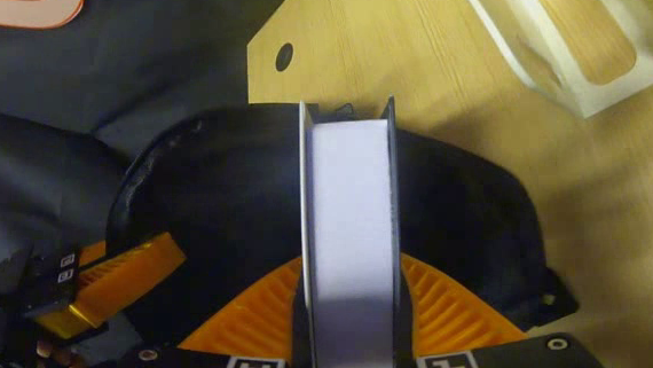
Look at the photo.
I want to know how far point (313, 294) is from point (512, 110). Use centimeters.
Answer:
25.9 centimetres
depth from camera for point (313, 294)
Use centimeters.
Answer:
12.9 centimetres
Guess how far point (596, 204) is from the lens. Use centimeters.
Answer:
22.8 centimetres
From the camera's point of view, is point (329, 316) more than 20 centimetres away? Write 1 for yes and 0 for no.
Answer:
0
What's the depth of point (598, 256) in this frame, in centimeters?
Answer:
22.5 centimetres
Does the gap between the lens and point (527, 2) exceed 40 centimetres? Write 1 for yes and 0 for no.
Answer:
0
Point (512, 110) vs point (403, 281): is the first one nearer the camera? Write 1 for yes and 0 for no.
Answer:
0
